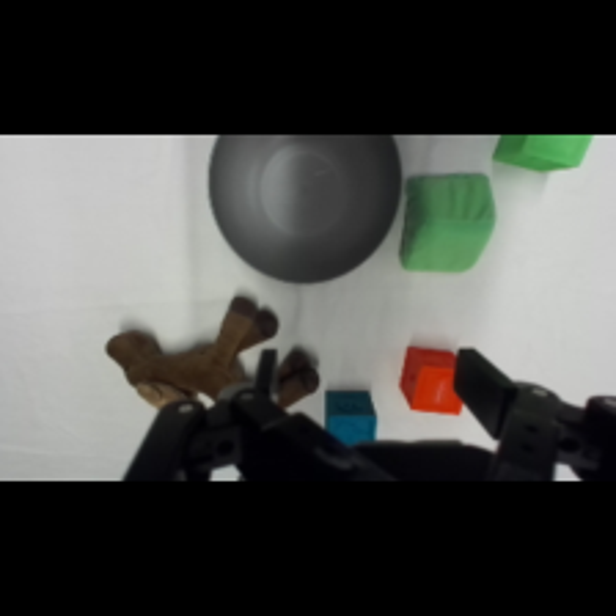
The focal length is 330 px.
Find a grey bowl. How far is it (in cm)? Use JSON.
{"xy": [298, 207], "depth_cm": 35.6}
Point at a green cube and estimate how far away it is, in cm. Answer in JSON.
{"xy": [449, 226], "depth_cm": 32.5}
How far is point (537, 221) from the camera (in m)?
0.36
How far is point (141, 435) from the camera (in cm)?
45.2
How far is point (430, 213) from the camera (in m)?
0.33
